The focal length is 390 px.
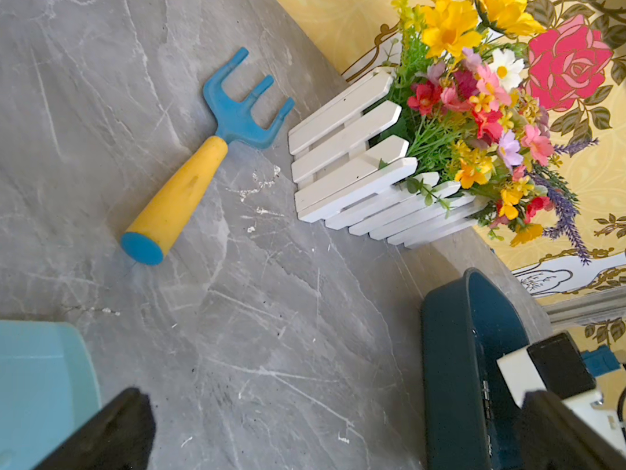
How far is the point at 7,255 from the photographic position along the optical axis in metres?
0.19

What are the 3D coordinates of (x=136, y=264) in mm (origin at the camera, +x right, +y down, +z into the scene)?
(-102, 15, 232)

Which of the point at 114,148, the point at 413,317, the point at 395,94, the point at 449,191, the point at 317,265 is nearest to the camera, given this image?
the point at 114,148

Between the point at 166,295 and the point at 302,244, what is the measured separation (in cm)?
13.0

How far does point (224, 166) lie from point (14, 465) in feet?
0.65

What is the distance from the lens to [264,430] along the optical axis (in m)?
0.26

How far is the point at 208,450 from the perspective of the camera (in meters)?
0.23

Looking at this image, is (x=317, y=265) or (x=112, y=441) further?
(x=317, y=265)

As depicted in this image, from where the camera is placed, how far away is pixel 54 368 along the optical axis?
19.0 cm

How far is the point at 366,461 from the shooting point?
1.046 ft

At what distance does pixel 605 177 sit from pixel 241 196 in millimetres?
612

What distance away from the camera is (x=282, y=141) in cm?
36.4

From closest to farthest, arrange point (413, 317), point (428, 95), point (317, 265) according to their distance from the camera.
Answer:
point (428, 95) → point (317, 265) → point (413, 317)

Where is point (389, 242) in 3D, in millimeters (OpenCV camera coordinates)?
(90, 6, 448)

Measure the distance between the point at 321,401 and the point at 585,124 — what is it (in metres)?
0.53

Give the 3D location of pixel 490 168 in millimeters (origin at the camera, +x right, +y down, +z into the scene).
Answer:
(140, -50, 294)

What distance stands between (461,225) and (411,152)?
0.534 feet

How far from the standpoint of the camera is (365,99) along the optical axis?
31.0 cm

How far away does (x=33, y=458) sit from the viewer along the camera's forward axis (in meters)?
0.18

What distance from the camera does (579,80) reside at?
0.49m

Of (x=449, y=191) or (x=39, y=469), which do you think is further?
(x=449, y=191)

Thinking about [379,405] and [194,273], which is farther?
[379,405]

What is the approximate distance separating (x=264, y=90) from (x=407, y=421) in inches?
12.46
